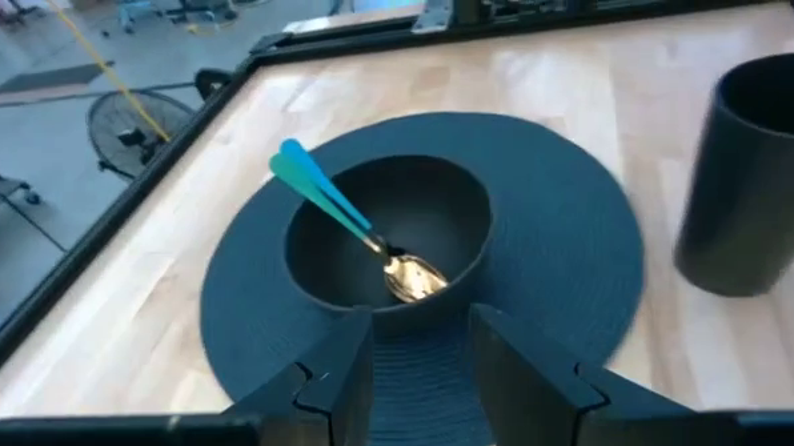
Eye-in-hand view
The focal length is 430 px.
Dragging the dark cup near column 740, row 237 to the left in the image: away from the centre or toward the centre?
Answer: toward the centre
If a robot told to pick up whichever of the green handle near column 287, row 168 or the dark cup is on the right grabbed the wrong one, which did it grab?
Answer: the green handle
Rotating the picture 90 degrees counterclockwise, which would sit farther left, the dark cup or the green handle?
Answer: the green handle
Scanning the photo from top to bottom, do you reach the dark cup after the green handle?
Answer: yes
